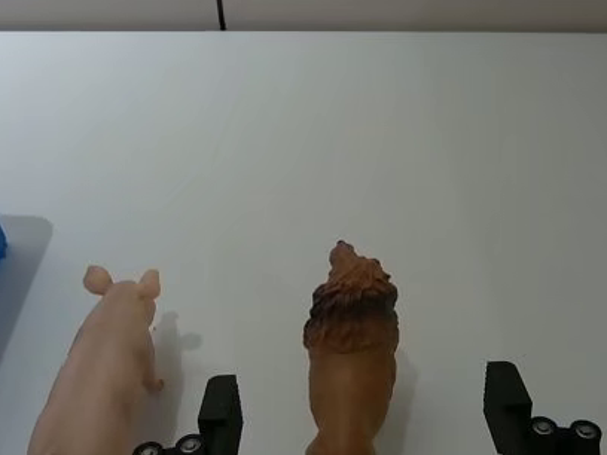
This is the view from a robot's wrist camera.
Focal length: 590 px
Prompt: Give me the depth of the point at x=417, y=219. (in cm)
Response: The range from the camera to the point at x=417, y=219 is 31.8 cm.

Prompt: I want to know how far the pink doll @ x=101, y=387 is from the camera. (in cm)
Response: The distance from the camera to the pink doll @ x=101, y=387 is 19.7 cm.

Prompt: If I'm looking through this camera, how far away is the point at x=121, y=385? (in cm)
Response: The point at x=121, y=385 lies at roughly 20.2 cm from the camera.

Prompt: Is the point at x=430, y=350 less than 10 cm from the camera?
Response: no

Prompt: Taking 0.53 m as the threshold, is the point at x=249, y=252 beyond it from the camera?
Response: no

